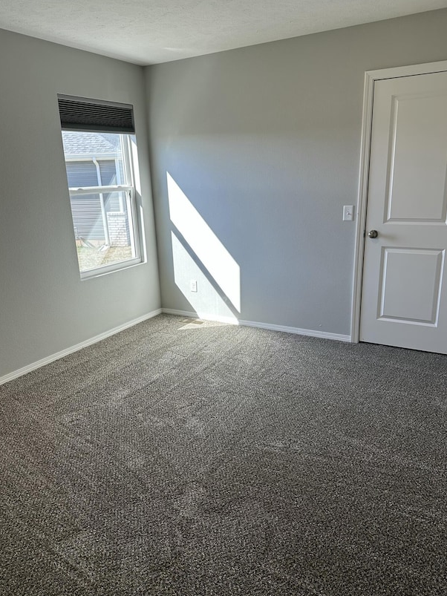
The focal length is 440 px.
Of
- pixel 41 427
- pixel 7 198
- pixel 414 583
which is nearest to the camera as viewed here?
pixel 414 583

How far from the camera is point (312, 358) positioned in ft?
11.7

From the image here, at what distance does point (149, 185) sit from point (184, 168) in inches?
17.8

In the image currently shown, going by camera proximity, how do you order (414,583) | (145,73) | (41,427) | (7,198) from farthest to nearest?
1. (145,73)
2. (7,198)
3. (41,427)
4. (414,583)

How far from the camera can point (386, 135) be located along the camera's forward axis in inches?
132

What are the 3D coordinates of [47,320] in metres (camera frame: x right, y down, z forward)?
(-1.43, 0.18, 3.57)

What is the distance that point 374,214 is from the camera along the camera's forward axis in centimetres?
353

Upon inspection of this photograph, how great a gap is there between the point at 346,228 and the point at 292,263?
0.57m

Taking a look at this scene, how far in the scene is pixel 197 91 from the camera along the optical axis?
4.03 metres

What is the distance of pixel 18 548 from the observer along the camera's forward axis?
5.90 feet

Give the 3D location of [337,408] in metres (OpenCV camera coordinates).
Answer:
(0.72, 0.70, 2.80)

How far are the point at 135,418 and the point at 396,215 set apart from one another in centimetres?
246

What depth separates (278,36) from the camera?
11.3 feet

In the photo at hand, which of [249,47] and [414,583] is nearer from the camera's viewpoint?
[414,583]

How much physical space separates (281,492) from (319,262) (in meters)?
2.22

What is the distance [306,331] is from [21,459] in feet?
8.42

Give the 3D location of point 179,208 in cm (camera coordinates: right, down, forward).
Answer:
(-44, -89, 444)

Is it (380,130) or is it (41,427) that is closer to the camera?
(41,427)

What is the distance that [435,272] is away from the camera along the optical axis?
3420mm

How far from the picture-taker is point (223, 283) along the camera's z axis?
14.4 ft

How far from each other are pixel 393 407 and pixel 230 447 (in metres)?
1.10

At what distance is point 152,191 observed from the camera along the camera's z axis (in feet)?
15.0

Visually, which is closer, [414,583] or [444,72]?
[414,583]
